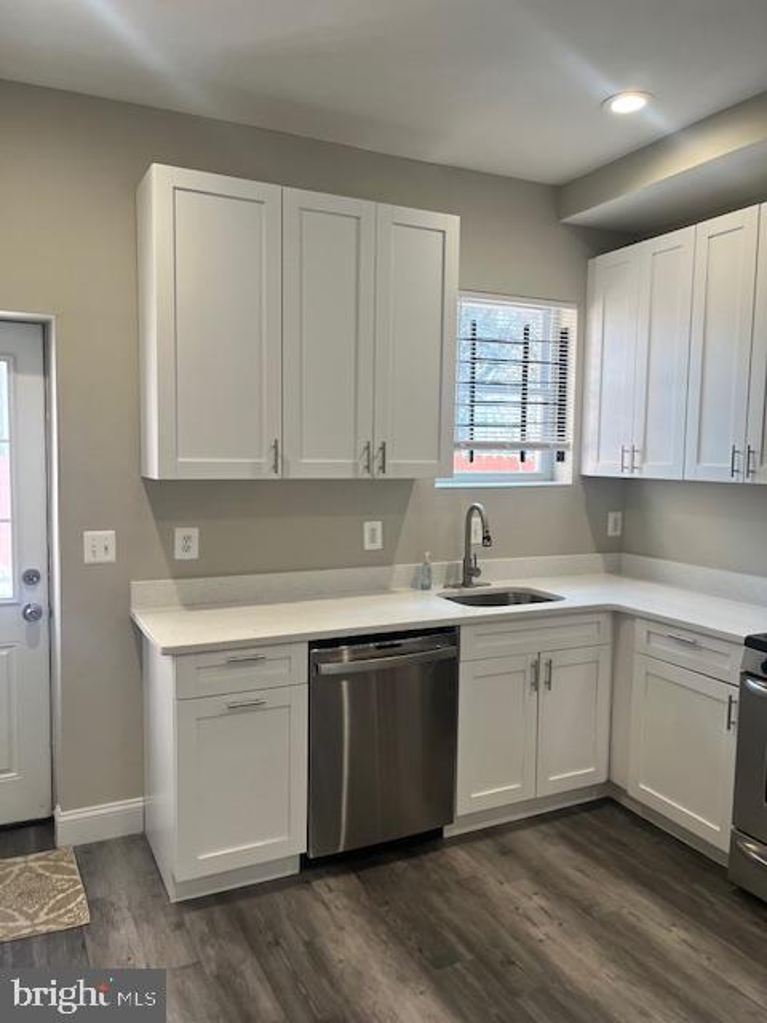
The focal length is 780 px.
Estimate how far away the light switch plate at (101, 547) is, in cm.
291.4
